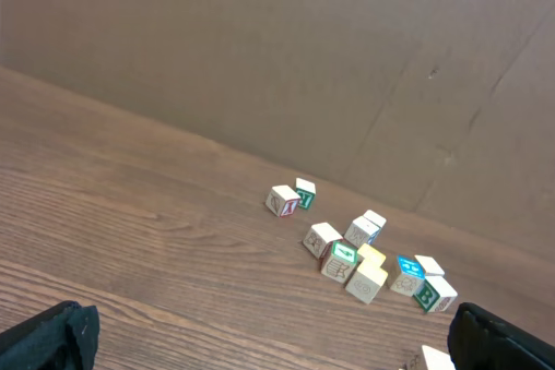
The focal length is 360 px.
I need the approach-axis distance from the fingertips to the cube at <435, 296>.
24.1 centimetres

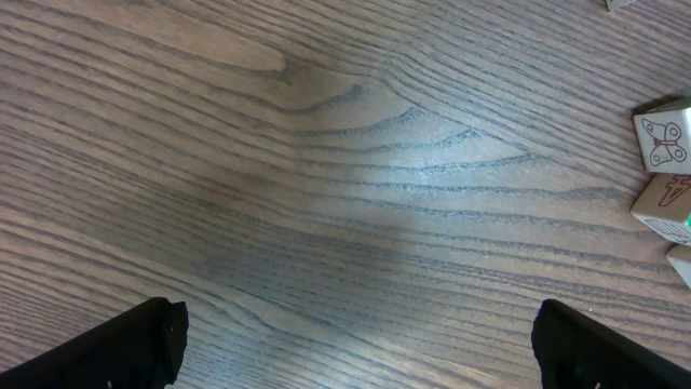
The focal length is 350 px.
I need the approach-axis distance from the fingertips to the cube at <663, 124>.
9.0 centimetres

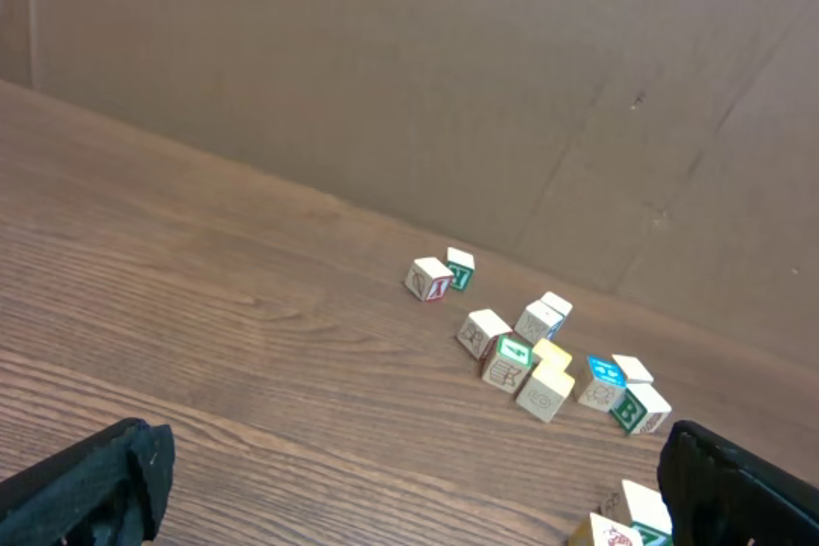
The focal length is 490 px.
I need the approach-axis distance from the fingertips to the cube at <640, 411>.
24.1 centimetres

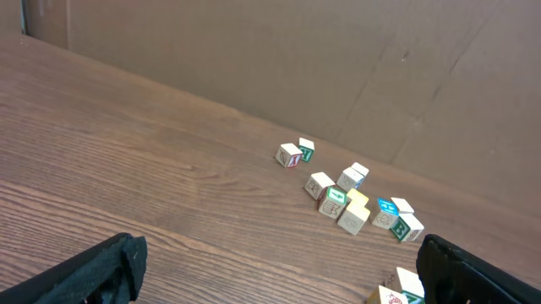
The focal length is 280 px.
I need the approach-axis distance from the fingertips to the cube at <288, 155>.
34.8 centimetres

